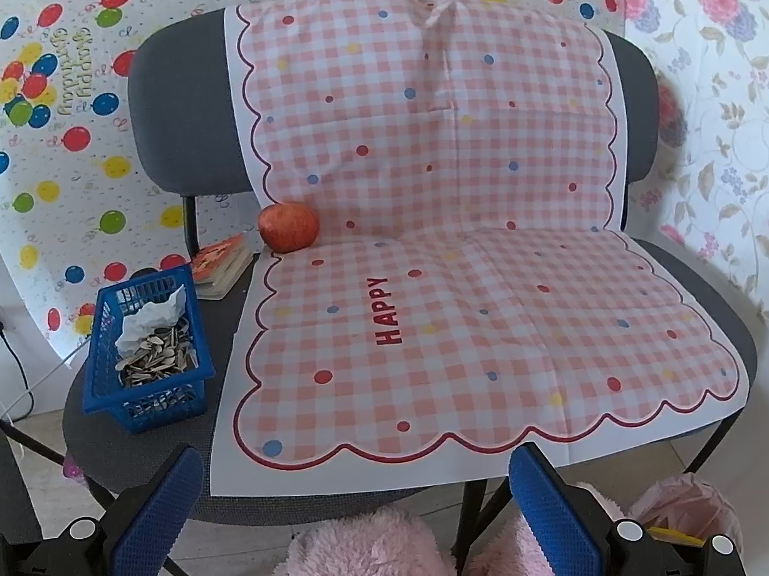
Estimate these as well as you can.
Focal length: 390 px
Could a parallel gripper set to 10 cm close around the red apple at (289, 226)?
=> Yes
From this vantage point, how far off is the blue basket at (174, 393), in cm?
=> 27 cm
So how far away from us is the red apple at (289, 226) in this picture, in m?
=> 0.47 m
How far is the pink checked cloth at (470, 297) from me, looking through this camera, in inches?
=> 15 in
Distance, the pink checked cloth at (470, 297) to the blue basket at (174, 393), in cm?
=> 29 cm
